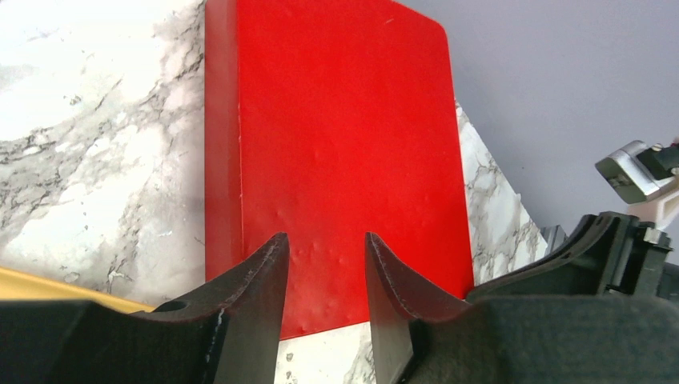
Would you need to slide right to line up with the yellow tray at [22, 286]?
no
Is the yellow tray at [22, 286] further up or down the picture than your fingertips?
down
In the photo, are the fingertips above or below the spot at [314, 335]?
above
